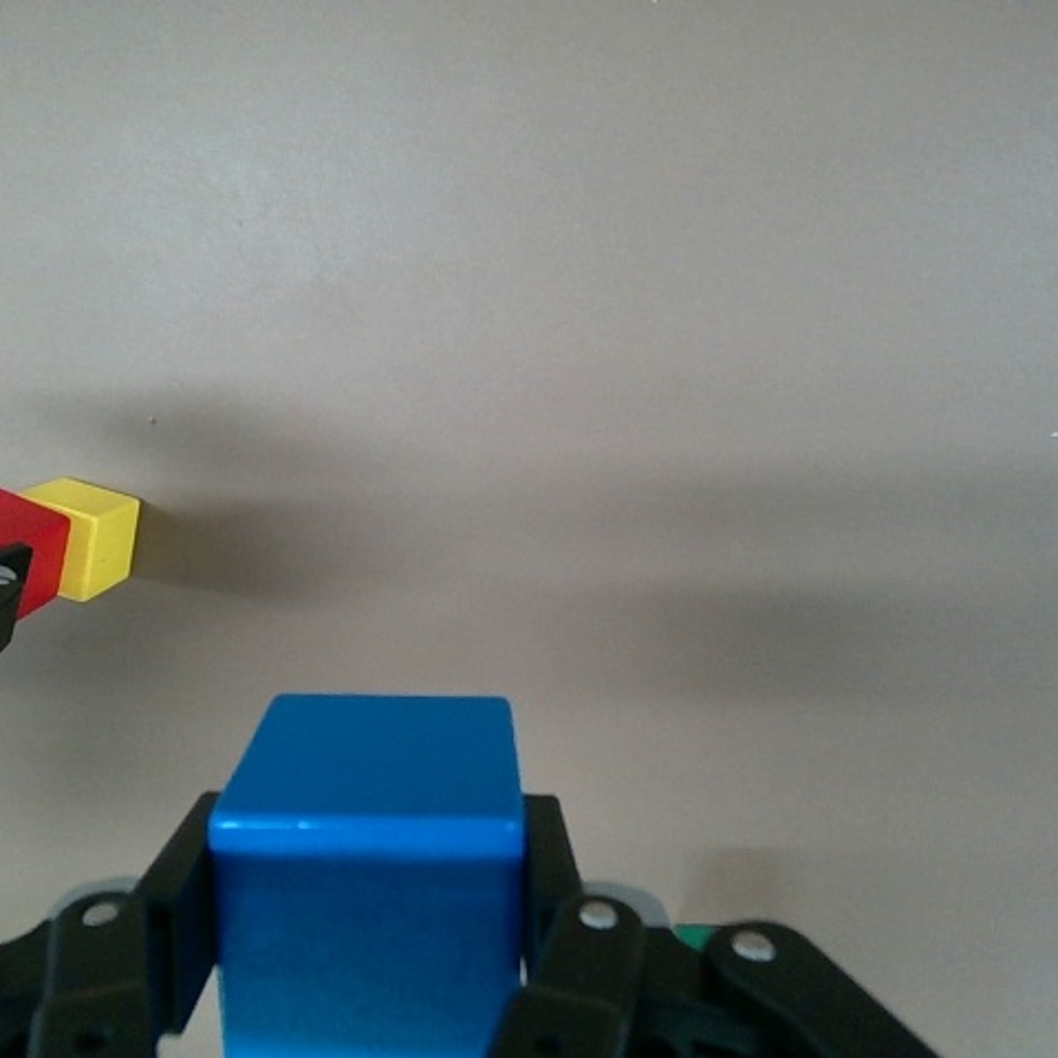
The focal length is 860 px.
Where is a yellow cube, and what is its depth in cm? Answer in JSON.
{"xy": [104, 516], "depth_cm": 44.5}
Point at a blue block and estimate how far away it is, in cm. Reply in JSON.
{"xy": [369, 816], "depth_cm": 13.0}
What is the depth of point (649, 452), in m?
0.450
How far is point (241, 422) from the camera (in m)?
0.471
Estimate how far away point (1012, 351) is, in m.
0.418
